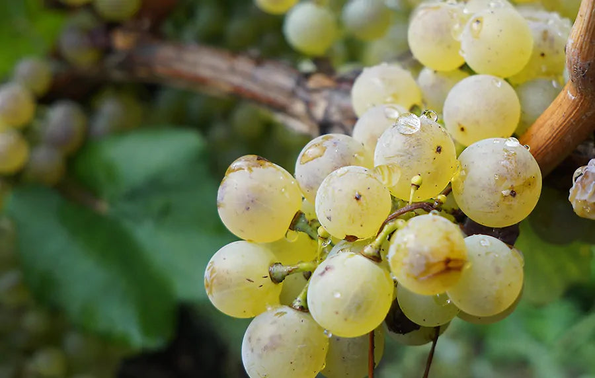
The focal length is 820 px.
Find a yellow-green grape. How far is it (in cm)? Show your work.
Location: (497, 182)
Opposite edges: (488, 226), (506, 139)
Span in the image = √((506 - 488)² + (226 - 139)²) = 89 px
Real span ≈ 1.4 cm
Depth = focal length × real span / span in the image = 820 × 1.4 / 89 = 12.9 cm
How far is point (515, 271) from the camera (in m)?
0.132
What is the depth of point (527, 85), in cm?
16.2
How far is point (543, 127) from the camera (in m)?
0.149
